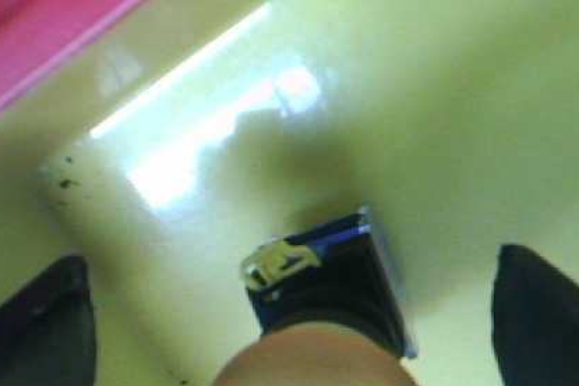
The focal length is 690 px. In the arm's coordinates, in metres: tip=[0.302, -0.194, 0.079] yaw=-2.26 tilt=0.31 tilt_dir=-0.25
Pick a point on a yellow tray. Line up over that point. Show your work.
Yellow tray: at (546, 9)
Spot straight below the gripper: (331, 238)
Offset right in the picture: about 0.052 m
Offset up in the picture: about 0.053 m
Picture right, in the arm's axes = (cos(yaw), sin(yaw)) = (cos(-2.26), sin(-2.26)) = (-0.636, -0.772)
Picture up, in the arm's axes = (-sin(yaw), cos(yaw)) = (0.772, -0.636)
Move = offset right * picture right + offset up * picture up = 0.052 * (-0.636, -0.772) + 0.053 * (0.772, -0.636) = (0.008, -0.074) m
Target = tip + move = (0.302, -0.194) + (0.008, -0.074) = (0.310, -0.268) m
Length of the move = sqrt(0.008^2 + (-0.074)^2) = 0.074 m
Already lined up (within 0.02 m)? 0.074 >= 0.02, so no
